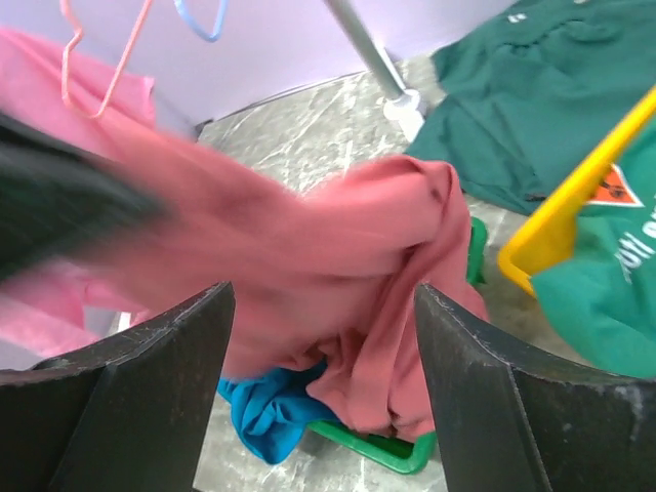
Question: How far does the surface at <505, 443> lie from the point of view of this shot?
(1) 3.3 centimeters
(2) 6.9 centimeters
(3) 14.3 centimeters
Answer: 2

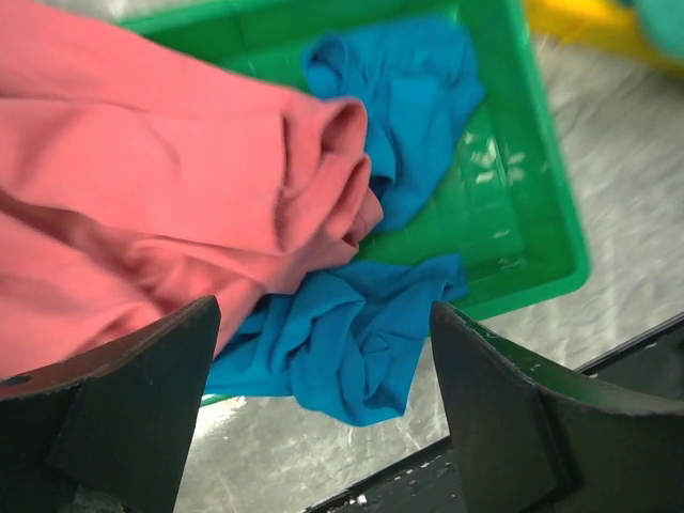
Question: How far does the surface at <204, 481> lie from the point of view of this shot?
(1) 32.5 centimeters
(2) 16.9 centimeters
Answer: 1

